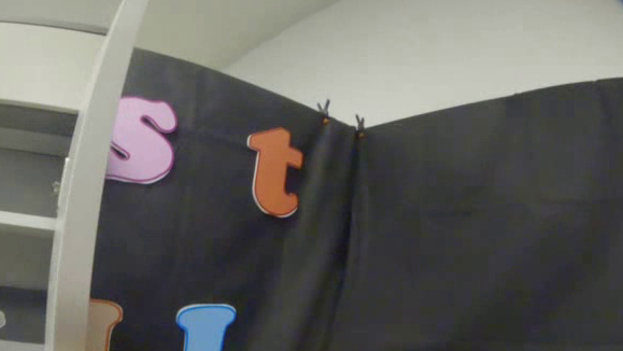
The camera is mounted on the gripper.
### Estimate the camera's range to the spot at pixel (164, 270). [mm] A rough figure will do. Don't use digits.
Six hundred sixty-three millimetres

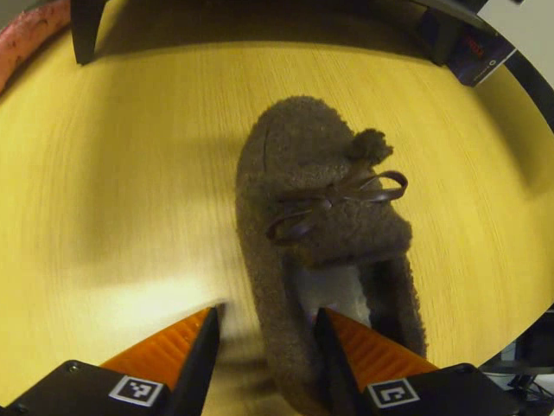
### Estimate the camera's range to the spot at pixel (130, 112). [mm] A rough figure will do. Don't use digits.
Two hundred three millimetres

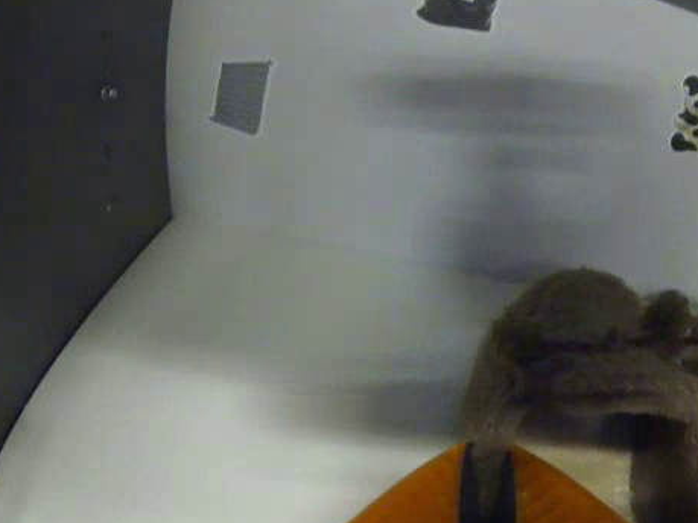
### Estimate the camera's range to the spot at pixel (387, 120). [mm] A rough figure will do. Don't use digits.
Two hundred forty-three millimetres

